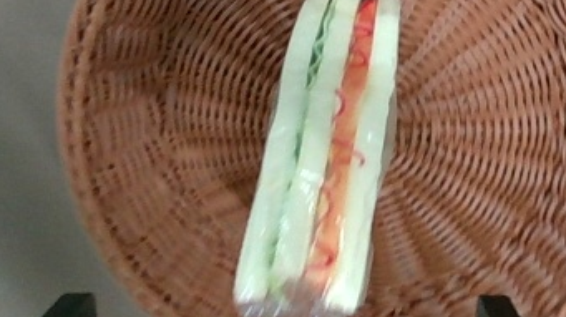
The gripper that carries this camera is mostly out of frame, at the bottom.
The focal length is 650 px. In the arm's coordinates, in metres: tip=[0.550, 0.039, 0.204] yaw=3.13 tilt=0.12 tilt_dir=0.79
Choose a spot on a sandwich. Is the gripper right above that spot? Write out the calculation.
Sandwich: pixel (321, 163)
Where the gripper would land: (330, 159)
Offset right in the picture ≈ -0.005 m
Offset up in the picture ≈ -0.002 m
Picture right, in the arm's axes = (cos(yaw), sin(yaw)) = (cos(3.13), sin(3.13)) = (-1.000, 0.012)
Picture up, in the arm's axes = (-sin(yaw), cos(yaw)) = (-0.012, -1.000)
Move = offset right × picture right + offset up × picture up = -0.005 × (-1.000, 0.012) + (-0.002) × (-0.012, -1.000) = (0.005, 0.002) m
New position = tip + move = (0.550, 0.039) + (0.005, 0.002) = (0.555, 0.041) m
Distance to move = √(0.005² + 0.002²) = 0.005 m
Lined up (within 0.02 m)? 0.005 < 0.02, so yes
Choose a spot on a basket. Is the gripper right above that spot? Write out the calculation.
Basket: pixel (518, 57)
Where the gripper would land: (330, 159)
Offset right in the picture ≈ 0.089 m
Offset up in the picture ≈ 0.028 m
Picture right, in the arm's axes = (cos(yaw), sin(yaw)) = (cos(3.13), sin(3.13)) = (-1.000, 0.012)
Picture up, in the arm's axes = (-sin(yaw), cos(yaw)) = (-0.012, -1.000)
Move = offset right × picture right + offset up × picture up = 0.089 × (-1.000, 0.012) + 0.028 × (-0.012, -1.000) = (-0.089, -0.027) m
New position = tip + move = (0.550, 0.039) + (-0.089, -0.027) = (0.461, 0.012) m
Distance to move = √((-0.089)² + (-0.027)²) = 0.093 m
Lined up (within 0.02 m)? 0.093 ≥ 0.02, so no
